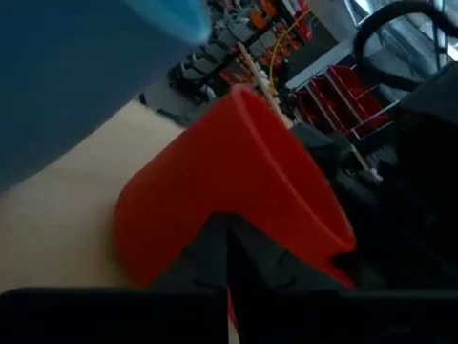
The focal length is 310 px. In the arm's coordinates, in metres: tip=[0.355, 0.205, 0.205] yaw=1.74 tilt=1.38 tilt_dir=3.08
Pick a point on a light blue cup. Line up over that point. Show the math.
Light blue cup: at (17, 72)
Going straight down, the gripper lands at: (104, 298)
Error right in the image: about -0.078 m
Error up in the image: about -0.002 m
Image right, in the arm's axes = (cos(yaw), sin(yaw)) = (cos(1.74), sin(1.74)) = (-0.168, 0.986)
Image up, in the arm's axes = (-sin(yaw), cos(yaw)) = (-0.986, -0.168)
Move = error right * image right + error up * image up = -0.078 * (-0.168, 0.986) + (-0.002) * (-0.986, -0.168) = (0.015, -0.077) m
New position = tip + move = (0.355, 0.205) + (0.015, -0.077) = (0.370, 0.128) m
Distance to move = sqrt(0.015^2 + (-0.077)^2) = 0.078 m
Already lined up (within 0.02 m)? 0.078 >= 0.02, so no
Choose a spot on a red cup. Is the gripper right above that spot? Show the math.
Red cup: at (236, 167)
Going straight down, the gripper lands at: (104, 298)
Error right in the image: about -0.009 m (as if seen from straight overhead; perspective puts the point's pixel right of the landing spot)
Error up in the image: about 0.018 m
Image right, in the arm's axes = (cos(yaw), sin(yaw)) = (cos(1.74), sin(1.74)) = (-0.168, 0.986)
Image up, in the arm's axes = (-sin(yaw), cos(yaw)) = (-0.986, -0.168)
Move = error right * image right + error up * image up = -0.009 * (-0.168, 0.986) + 0.018 * (-0.986, -0.168) = (-0.016, -0.012) m
New position = tip + move = (0.355, 0.205) + (-0.016, -0.012) = (0.339, 0.193) m
Distance to move = sqrt((-0.016)^2 + (-0.012)^2) = 0.02000 m
Lined up (within 0.02 m)? 0.02000 >= 0.02, so no
